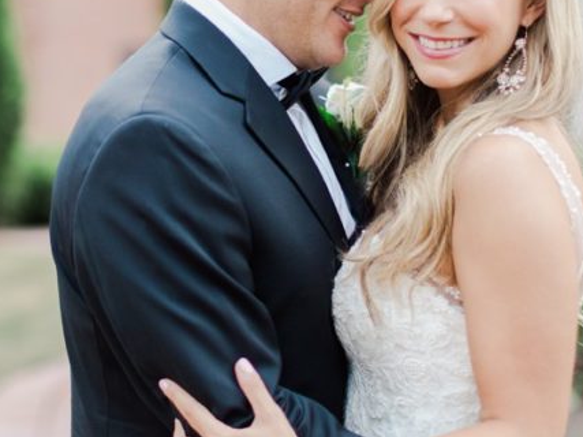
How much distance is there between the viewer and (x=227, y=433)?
208 centimetres

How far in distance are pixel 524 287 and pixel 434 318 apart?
232 mm

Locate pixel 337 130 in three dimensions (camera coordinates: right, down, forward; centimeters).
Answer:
(9, -17, 264)

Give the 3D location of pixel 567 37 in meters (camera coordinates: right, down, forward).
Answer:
(0.46, -0.30, 2.31)

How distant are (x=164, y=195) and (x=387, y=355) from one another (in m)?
0.52

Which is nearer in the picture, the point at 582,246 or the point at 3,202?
the point at 582,246

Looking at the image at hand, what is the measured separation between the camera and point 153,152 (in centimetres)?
209

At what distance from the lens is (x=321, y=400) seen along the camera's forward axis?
2391 mm

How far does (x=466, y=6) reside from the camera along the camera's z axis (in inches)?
89.6

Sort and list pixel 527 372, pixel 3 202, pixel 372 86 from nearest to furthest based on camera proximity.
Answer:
pixel 527 372
pixel 372 86
pixel 3 202

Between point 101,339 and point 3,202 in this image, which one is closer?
point 101,339

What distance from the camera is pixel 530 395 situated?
2122 millimetres

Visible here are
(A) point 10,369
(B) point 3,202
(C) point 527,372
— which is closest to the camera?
(C) point 527,372

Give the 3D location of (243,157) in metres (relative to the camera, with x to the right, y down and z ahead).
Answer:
(-0.08, -0.10, 2.20)

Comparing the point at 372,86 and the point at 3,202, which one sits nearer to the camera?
the point at 372,86

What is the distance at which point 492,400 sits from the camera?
2139 millimetres

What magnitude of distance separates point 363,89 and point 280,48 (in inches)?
10.8

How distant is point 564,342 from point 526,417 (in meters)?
0.13

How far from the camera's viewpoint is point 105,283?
209 centimetres

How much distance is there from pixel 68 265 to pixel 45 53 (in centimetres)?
2068

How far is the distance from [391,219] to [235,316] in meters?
0.38

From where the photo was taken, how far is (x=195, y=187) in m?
2.10

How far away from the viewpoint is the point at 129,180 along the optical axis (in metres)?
2.08
